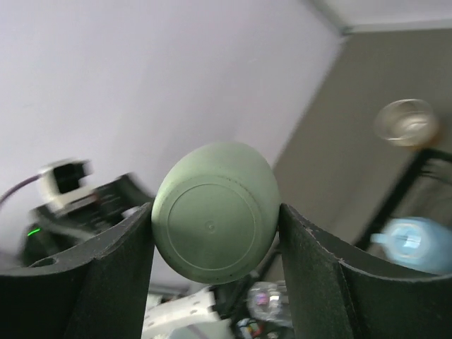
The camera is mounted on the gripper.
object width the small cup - 8.3 centimeters
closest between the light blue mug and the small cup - the light blue mug
